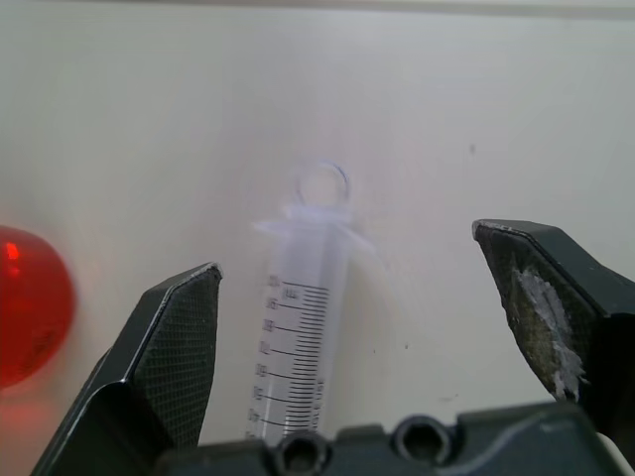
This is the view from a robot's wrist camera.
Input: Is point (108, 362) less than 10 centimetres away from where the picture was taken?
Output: yes
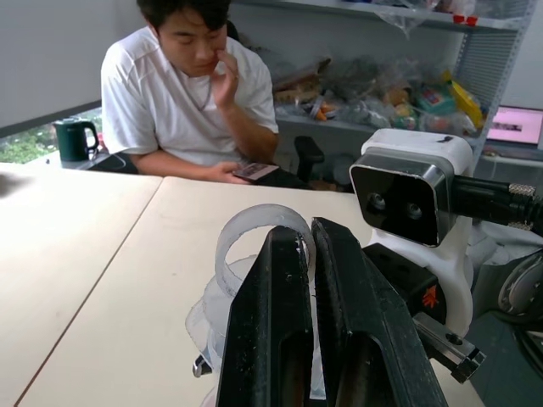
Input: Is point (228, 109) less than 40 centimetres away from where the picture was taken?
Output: no
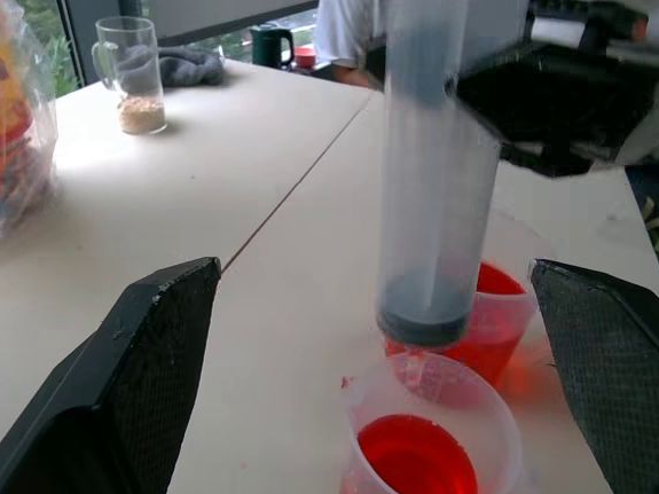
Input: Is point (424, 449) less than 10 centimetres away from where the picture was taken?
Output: no
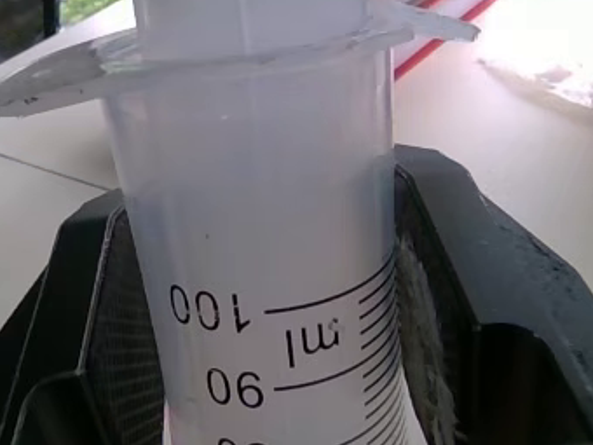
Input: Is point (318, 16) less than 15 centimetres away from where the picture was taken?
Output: yes
